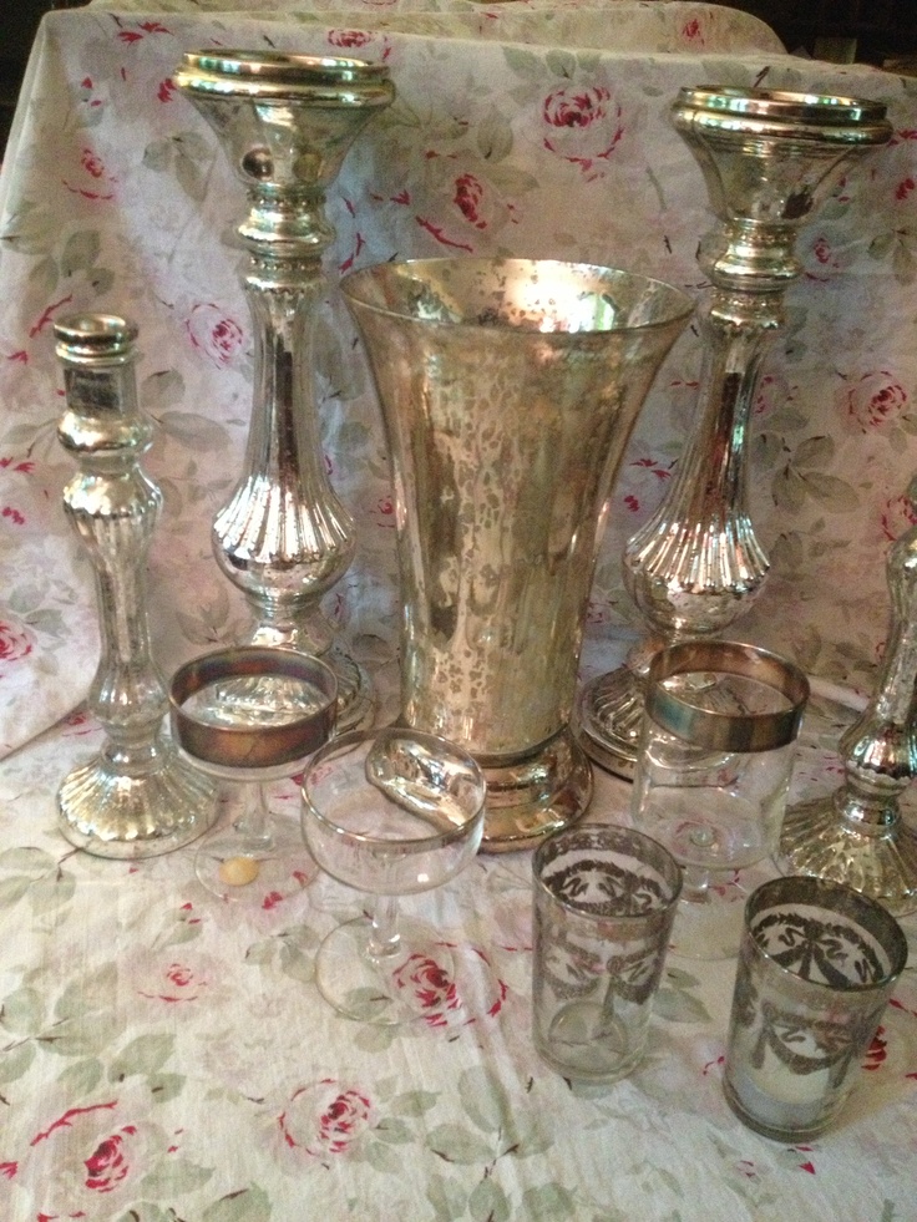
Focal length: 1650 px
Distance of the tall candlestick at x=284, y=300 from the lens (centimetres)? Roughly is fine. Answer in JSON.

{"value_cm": 88}

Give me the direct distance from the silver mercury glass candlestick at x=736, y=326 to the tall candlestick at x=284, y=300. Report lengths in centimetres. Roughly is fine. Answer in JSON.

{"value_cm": 24}

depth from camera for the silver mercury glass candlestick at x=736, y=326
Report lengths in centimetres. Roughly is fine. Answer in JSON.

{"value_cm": 88}

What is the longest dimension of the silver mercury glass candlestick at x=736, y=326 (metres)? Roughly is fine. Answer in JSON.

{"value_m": 0.37}

